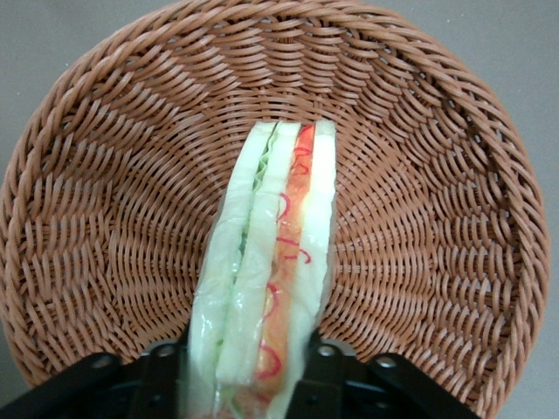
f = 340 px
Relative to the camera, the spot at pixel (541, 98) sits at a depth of 22.0 cm.
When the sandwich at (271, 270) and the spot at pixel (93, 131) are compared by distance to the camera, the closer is the sandwich at (271, 270).
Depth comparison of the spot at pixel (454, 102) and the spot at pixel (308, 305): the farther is the spot at pixel (454, 102).
